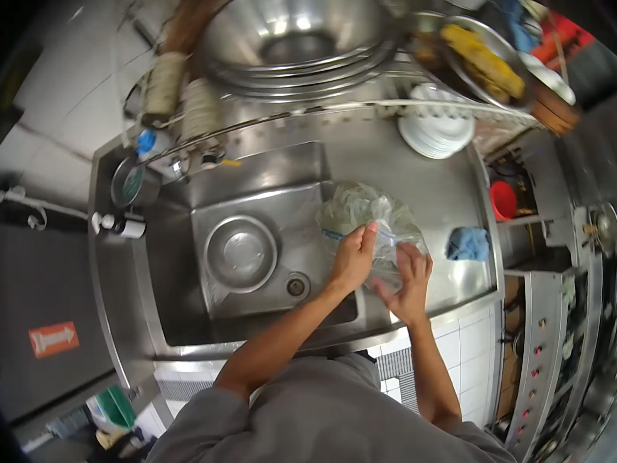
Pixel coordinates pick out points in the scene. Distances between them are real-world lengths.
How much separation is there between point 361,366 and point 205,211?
83.0 cm

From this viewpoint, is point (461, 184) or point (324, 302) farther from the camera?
point (461, 184)

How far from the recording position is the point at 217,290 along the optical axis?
3.170ft

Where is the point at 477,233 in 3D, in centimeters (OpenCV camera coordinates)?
(49.3, -0.3, 56.9)

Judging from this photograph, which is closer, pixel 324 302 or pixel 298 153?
pixel 324 302

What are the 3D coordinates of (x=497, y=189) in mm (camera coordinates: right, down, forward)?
(1207, -296, 1162)

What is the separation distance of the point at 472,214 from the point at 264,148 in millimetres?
664

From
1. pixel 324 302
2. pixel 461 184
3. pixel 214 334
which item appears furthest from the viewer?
pixel 214 334

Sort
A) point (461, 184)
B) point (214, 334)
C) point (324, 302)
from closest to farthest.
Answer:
point (324, 302), point (461, 184), point (214, 334)

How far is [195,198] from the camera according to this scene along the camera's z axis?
3.144 ft

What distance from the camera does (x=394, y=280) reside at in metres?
0.48

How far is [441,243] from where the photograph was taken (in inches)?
25.08

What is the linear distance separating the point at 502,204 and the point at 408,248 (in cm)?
126.3

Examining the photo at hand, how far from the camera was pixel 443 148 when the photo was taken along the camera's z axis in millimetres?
569

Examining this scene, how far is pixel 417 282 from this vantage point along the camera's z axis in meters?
0.41

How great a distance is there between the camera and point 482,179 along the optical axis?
584 mm

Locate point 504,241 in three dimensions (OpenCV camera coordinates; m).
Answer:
(1.497, 0.049, 1.357)

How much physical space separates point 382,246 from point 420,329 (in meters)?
0.18

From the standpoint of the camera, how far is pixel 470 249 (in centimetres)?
57.0

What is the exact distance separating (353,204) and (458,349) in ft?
5.15

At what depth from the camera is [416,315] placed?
0.41 meters

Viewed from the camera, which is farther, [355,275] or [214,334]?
[214,334]

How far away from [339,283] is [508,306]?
1566mm
